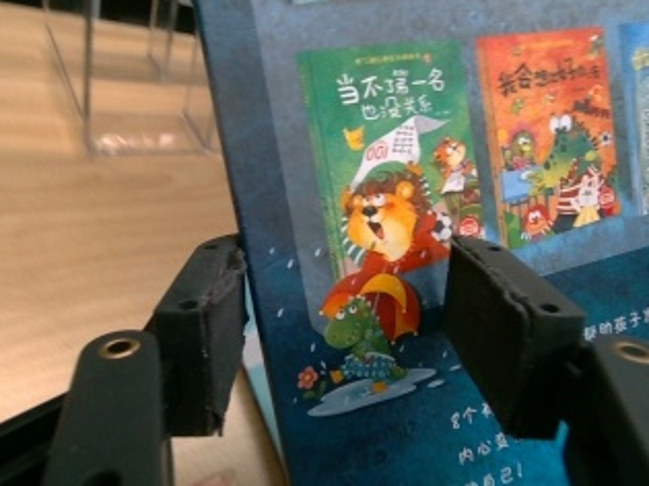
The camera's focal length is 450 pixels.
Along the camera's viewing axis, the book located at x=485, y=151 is 10.7 centimeters out.
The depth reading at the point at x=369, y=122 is 9.8 centimeters.
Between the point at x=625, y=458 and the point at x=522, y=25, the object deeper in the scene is the point at x=522, y=25.
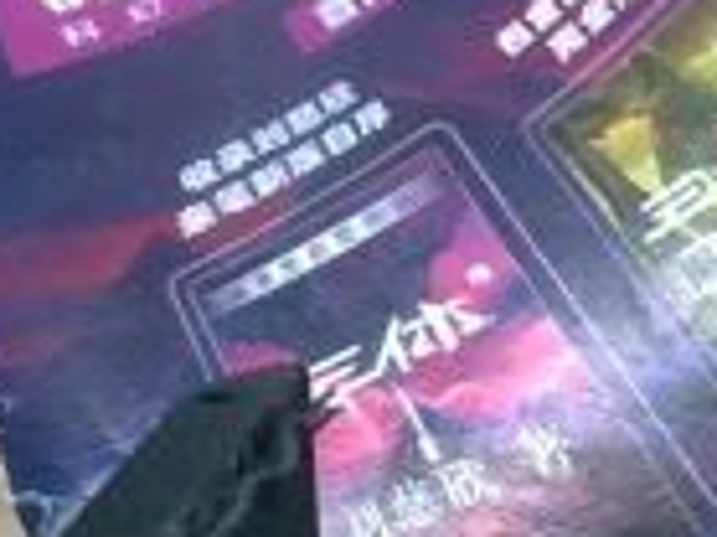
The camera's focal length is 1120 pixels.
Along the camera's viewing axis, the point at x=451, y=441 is 12.3 centimeters out.
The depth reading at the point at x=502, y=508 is 11.6 centimeters.
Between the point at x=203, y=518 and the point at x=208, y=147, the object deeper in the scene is the point at x=208, y=147.
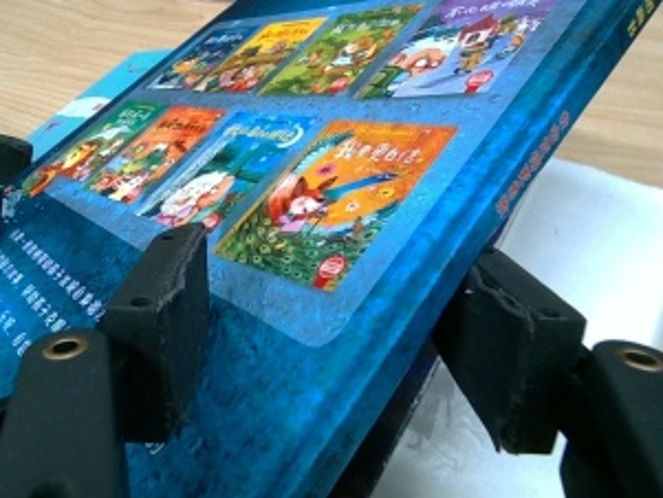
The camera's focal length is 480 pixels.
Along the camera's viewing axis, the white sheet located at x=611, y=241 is 17.2 centimeters out.
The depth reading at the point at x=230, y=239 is 11.3 centimeters.
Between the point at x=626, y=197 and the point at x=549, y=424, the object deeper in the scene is the point at x=626, y=197.
